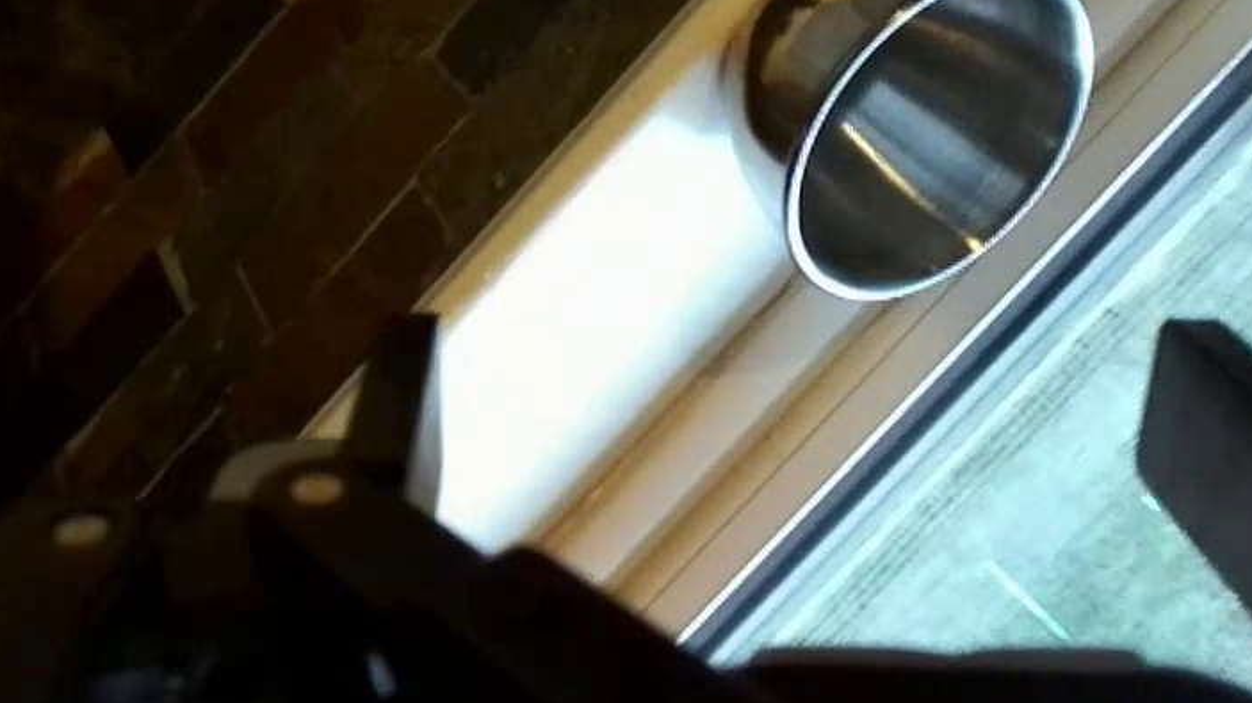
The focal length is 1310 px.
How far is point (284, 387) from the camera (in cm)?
41.2
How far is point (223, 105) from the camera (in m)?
0.52
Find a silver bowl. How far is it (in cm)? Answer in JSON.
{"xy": [869, 139], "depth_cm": 36.3}
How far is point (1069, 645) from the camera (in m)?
0.40
